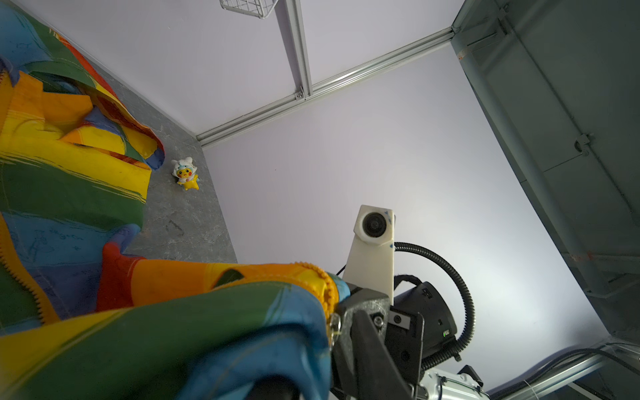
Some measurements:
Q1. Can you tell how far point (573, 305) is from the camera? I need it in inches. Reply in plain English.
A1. Looking through the camera, point (573, 305) is about 26.1 inches away.

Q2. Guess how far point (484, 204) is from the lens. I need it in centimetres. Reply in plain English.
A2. Point (484, 204) lies at roughly 72.1 centimetres from the camera.

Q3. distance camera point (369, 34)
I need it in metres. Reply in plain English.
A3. The depth of point (369, 34) is 0.669 metres.

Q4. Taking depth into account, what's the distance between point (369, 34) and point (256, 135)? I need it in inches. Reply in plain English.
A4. The direct distance between point (369, 34) and point (256, 135) works out to 18.2 inches.

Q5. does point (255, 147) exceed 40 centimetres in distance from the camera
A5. yes

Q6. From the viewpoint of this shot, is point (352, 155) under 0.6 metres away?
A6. no

